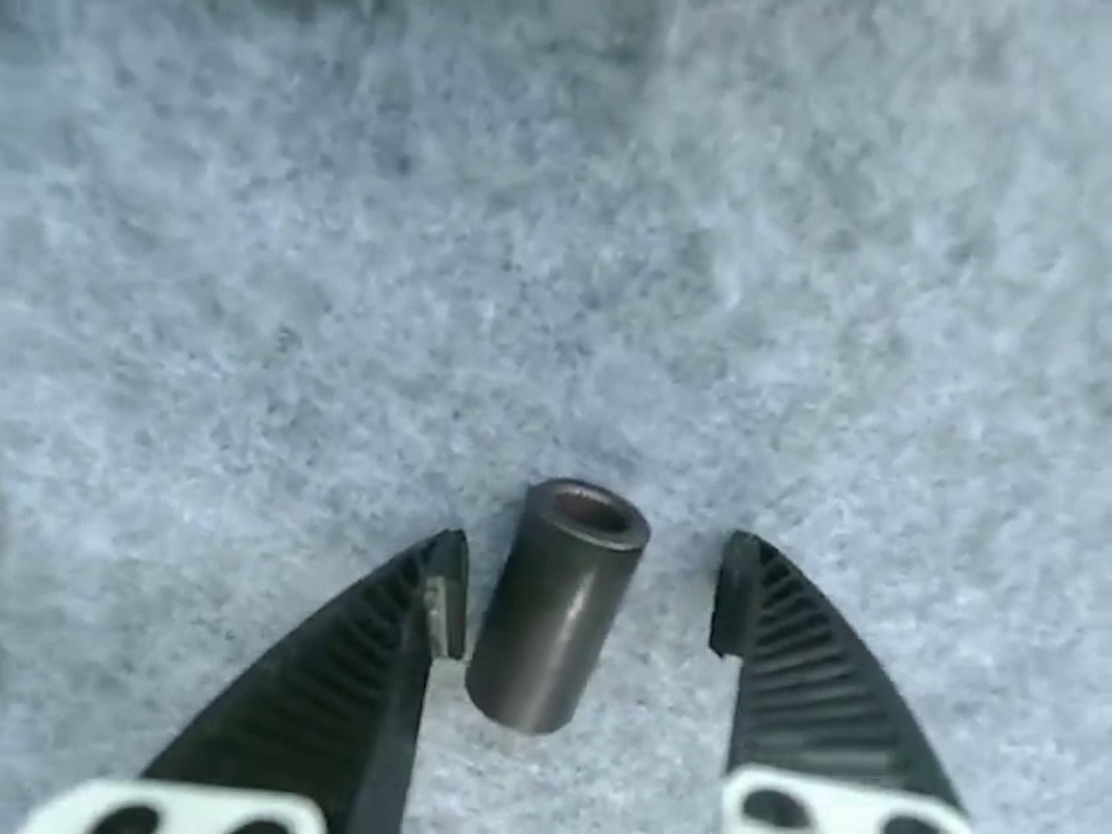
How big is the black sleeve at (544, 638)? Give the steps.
True size ≈ 3.9 cm
Edges: (513, 729), (598, 486)
Apparent size = √((598 − 513)² + (729 − 486)²) = 257 px
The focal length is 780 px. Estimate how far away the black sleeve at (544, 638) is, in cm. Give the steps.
Depth = focal length × true size ÷ apparent size = 780 × 3.9 ÷ 257 = 11.8 cm
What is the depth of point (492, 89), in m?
0.10
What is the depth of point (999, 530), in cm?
12.2
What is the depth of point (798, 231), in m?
0.10
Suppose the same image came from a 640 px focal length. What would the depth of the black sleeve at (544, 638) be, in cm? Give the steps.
Depth = focal length × true size ÷ apparent size = 640 × 3.9 ÷ 257 = 9.7 cm
